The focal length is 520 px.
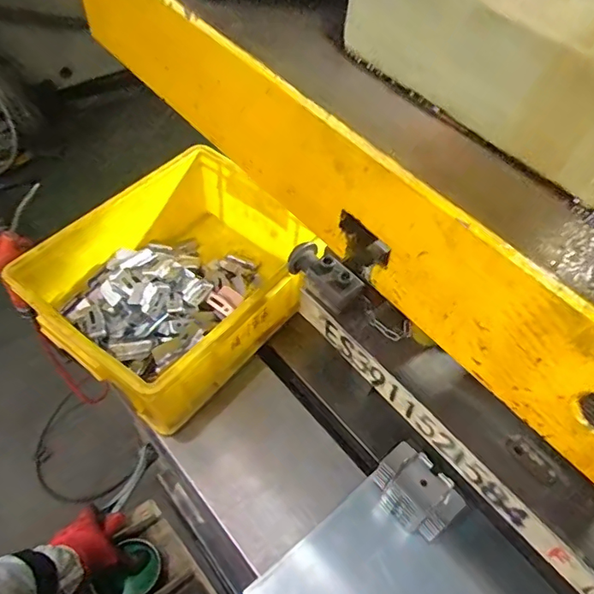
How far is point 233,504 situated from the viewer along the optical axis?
0.601 metres

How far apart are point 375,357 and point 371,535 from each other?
0.205 m

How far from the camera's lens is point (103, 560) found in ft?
1.904

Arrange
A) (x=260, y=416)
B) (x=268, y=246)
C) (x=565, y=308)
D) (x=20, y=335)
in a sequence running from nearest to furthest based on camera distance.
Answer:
(x=565, y=308), (x=260, y=416), (x=268, y=246), (x=20, y=335)

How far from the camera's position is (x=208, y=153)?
2.625 feet

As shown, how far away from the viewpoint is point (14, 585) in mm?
476

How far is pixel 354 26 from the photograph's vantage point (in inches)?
11.92

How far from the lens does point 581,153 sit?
0.761ft

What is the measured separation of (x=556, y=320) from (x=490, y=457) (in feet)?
1.142

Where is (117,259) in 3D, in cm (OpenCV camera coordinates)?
(-24.9, -5.2, 73.5)

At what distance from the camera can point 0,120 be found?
233.4 centimetres

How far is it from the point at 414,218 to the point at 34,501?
187.1cm

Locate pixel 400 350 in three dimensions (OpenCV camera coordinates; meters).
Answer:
(0.117, 0.061, 0.590)

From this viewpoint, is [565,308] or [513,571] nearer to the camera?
[565,308]

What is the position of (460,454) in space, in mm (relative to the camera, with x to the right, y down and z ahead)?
(170, 163, 534)

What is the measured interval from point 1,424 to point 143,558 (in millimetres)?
1290

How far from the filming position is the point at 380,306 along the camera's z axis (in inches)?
25.02

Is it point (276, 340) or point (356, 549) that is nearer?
point (356, 549)

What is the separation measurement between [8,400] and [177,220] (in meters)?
1.263

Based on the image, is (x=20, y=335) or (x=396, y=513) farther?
(x=20, y=335)

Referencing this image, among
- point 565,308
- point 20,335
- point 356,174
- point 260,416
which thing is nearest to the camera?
point 565,308

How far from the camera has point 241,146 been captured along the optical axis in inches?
14.02

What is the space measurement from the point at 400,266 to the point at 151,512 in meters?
0.591
